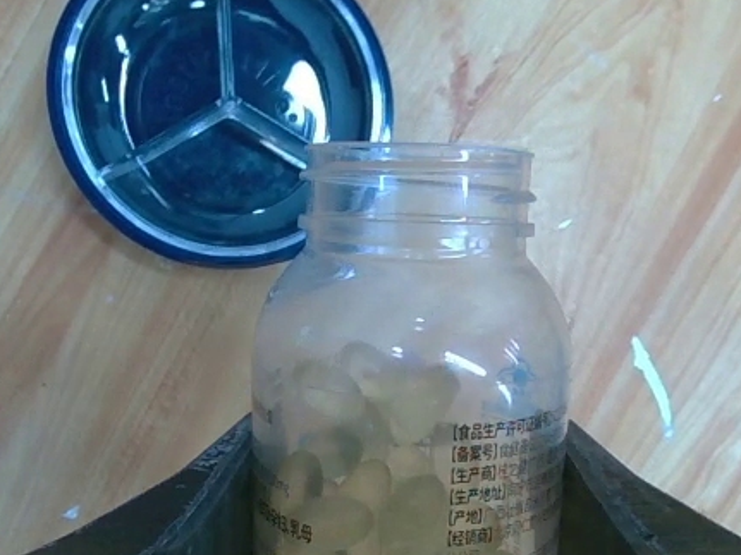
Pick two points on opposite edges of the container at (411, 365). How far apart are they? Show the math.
Actual size: about 4.5 cm
Opposite edges: (254, 442), (560, 450)
Size in pixels = sqrt((560 - 254)^2 + (450 - 442)^2) = 306 px
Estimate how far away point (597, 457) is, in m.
0.117
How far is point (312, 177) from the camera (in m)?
0.105
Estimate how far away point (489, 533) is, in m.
0.102
